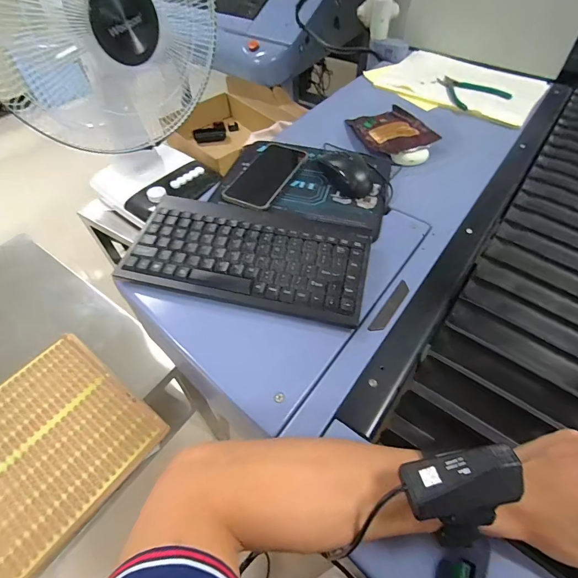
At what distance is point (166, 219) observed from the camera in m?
0.451

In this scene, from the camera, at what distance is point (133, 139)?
882mm

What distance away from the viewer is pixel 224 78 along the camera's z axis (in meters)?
1.178

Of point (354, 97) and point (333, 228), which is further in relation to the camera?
point (354, 97)

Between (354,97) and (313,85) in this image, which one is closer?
(354,97)

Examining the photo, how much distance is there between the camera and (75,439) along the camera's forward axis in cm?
57.2

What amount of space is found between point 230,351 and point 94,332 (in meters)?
0.547

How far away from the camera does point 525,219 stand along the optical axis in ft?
1.604

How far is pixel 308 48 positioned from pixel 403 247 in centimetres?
121.4

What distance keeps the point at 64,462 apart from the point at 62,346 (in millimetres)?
226

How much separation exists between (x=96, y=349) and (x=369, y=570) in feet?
2.249

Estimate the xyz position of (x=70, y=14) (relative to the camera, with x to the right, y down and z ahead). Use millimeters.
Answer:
(-397, -499, 620)

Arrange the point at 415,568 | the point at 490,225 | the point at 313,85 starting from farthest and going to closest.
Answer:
the point at 313,85 → the point at 490,225 → the point at 415,568

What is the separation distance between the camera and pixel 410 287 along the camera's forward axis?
1.374ft

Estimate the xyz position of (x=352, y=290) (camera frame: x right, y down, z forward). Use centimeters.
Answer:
(7.3, 0.2, 38.9)

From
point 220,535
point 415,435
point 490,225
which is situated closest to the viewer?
point 220,535

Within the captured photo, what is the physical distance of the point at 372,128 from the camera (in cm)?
64.5

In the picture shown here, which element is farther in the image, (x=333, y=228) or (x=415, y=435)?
(x=333, y=228)

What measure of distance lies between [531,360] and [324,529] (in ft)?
0.961

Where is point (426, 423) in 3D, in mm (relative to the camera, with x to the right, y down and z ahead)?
(136, 133, 337)

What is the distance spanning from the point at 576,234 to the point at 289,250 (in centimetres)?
40.3

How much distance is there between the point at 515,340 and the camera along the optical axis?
381 mm

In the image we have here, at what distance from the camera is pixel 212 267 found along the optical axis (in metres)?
0.411
